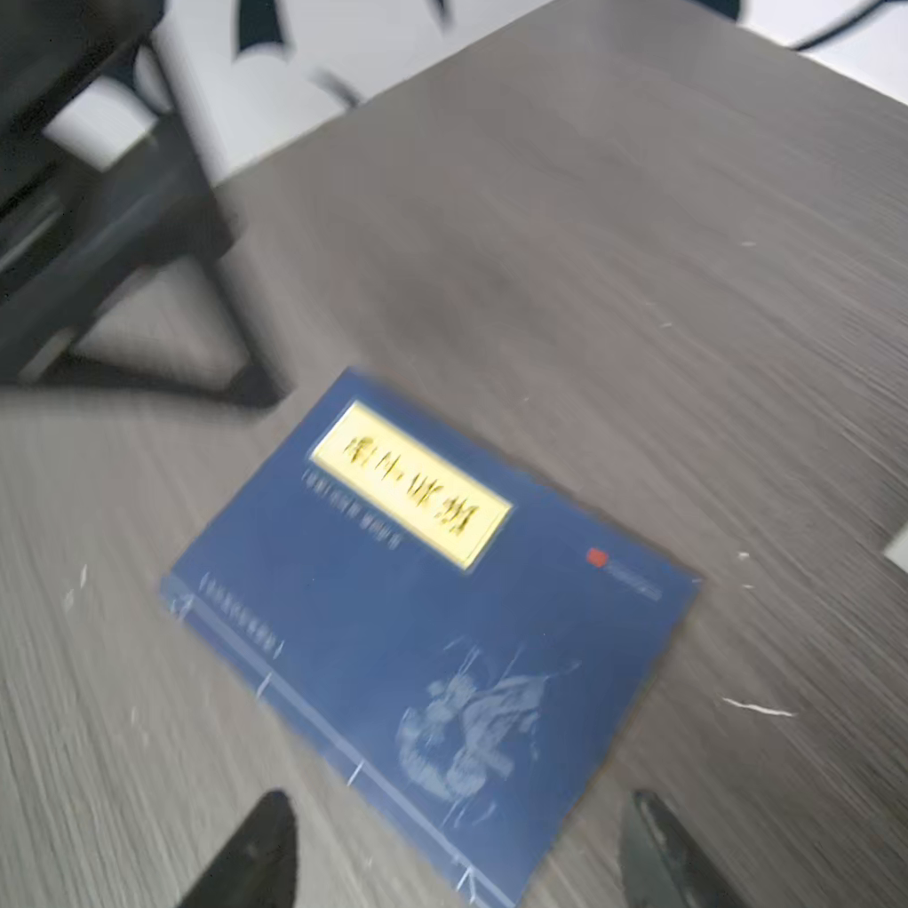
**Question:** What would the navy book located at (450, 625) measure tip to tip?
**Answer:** 0.185 meters.

